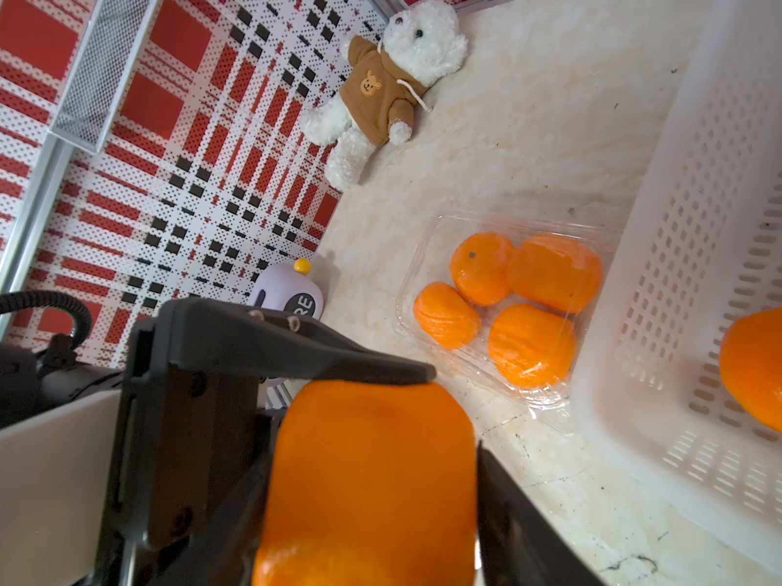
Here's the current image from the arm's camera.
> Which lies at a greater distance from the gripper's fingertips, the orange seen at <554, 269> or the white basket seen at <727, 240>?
The white basket.
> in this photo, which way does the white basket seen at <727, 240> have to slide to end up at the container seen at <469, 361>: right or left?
Left.
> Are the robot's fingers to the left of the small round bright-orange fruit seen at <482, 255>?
Yes.
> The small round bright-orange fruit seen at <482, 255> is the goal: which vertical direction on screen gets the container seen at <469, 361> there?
Up.
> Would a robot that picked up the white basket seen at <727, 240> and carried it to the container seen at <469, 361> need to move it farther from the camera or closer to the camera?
Farther.
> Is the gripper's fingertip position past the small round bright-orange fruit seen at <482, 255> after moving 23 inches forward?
Yes.
